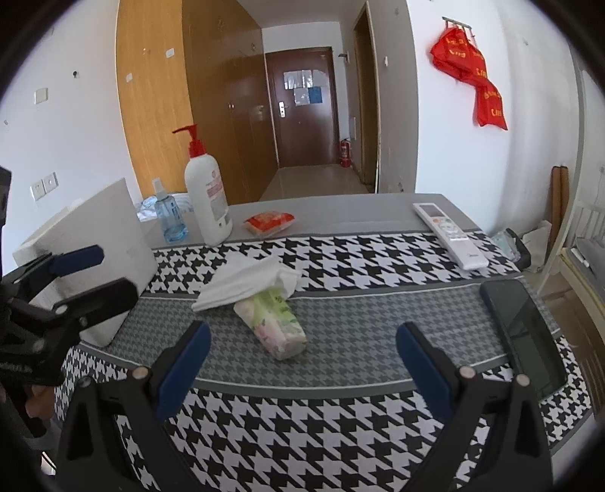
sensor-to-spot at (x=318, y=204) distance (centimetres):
45
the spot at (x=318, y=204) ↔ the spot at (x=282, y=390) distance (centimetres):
36
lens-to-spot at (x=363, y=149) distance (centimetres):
244
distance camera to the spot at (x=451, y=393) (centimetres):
6
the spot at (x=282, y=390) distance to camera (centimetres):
17
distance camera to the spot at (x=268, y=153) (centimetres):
301
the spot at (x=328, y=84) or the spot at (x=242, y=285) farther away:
spot at (x=328, y=84)
